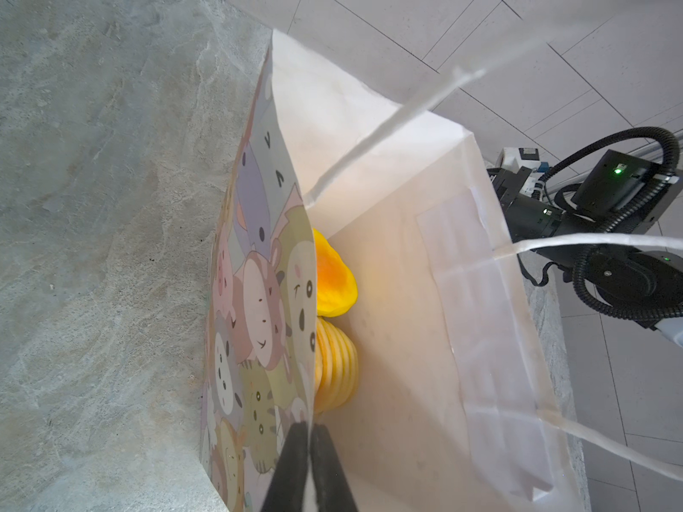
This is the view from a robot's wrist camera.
Input: camera distance: the spot at (128, 188) less than the spot at (631, 201)? True or false?
Output: True
Input: How far into the scene is the spot at (550, 344), counting from the camera? Answer in mm. A rough figure will do.
Output: 684 mm
Input: The spot at (254, 33) or the spot at (126, 206): which one is farther away from the camera?
Output: The spot at (254, 33)
Input: What is the depth value of the spot at (112, 83)? Answer in mm. A rough figure will do.
Output: 317 mm
Input: Say whether the spot at (362, 20) is located less than 1200 mm from the camera that shot this. True or false?
Output: True
Input: Please determine how far apart the spot at (128, 188) and the spot at (112, 83) are. Answer in mm. A rough figure will do.
Output: 128 mm
